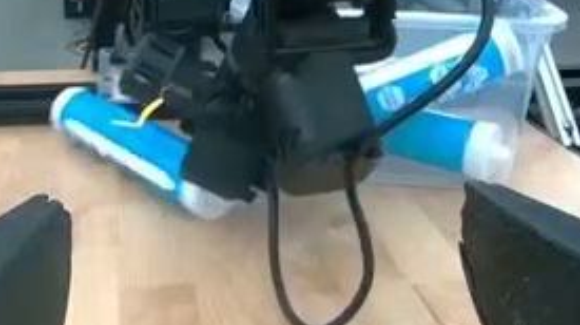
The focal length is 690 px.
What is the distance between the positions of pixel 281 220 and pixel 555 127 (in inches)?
12.21

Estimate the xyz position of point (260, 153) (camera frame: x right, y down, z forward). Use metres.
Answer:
(-0.019, -0.006, 0.413)

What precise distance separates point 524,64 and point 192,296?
31.6 cm

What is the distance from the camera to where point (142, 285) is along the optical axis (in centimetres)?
43.9

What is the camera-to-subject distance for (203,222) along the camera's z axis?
0.51 metres

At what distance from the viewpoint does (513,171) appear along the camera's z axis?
24.38 inches

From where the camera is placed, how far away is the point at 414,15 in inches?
20.76

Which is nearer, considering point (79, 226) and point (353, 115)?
point (353, 115)

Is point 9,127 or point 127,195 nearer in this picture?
point 127,195

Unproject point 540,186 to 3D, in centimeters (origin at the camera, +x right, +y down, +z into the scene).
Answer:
(20.3, 1.8, 59.8)

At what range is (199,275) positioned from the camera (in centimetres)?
45.6

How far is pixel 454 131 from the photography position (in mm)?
543

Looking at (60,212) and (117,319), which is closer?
(60,212)

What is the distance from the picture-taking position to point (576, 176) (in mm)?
621

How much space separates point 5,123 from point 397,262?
399mm

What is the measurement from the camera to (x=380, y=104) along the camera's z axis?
0.51 metres

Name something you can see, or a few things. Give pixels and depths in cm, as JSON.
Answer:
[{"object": "loose blue silicone tube", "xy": [133, 146], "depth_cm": 51.2}]

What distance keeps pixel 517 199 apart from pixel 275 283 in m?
0.35
